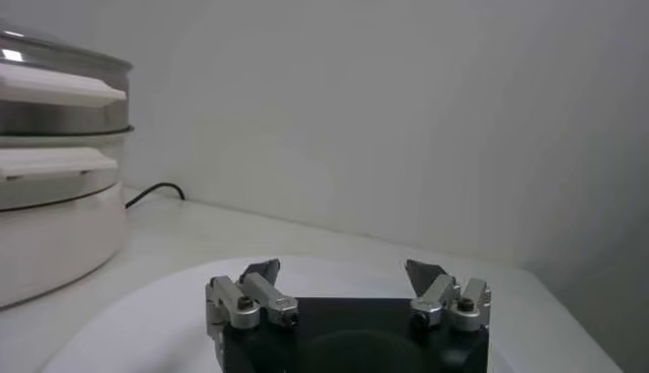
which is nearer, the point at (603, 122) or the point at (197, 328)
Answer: the point at (197, 328)
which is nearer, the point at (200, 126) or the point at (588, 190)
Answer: the point at (588, 190)
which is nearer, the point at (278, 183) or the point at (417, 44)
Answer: the point at (417, 44)
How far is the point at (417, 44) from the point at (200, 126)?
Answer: 387 mm
